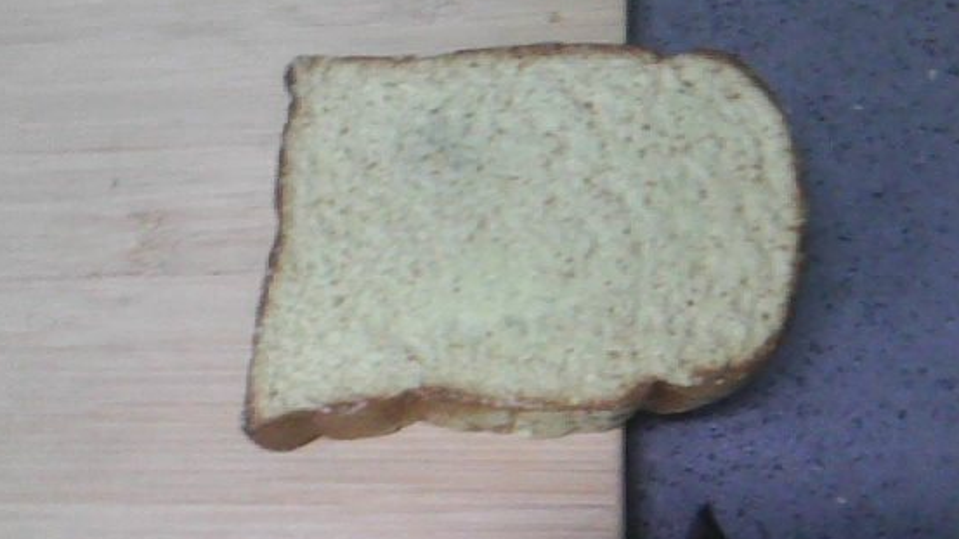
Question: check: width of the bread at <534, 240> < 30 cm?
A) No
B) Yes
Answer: B

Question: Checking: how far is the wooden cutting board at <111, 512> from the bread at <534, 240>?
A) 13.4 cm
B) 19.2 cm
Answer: A

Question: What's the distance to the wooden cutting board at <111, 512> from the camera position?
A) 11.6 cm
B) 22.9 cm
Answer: B

